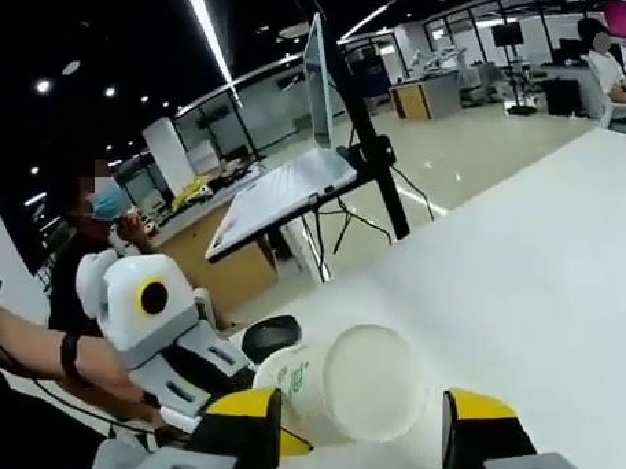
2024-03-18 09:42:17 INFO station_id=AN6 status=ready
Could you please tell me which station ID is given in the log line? The station ID given in the log line is AN6.
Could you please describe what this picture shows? The picture shows a tilted view of a large indoor workspace, with yellow-and-black gripper fingers near a white cup on a white table, a white robotic device beside it, and people and equipment in the background.
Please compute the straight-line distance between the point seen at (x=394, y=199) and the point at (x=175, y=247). 1.52 m.
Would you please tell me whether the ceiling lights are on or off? The ceiling lights are on.
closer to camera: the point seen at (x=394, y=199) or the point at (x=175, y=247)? The point seen at (x=394, y=199).
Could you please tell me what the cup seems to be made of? The cup seems to be made of paper.
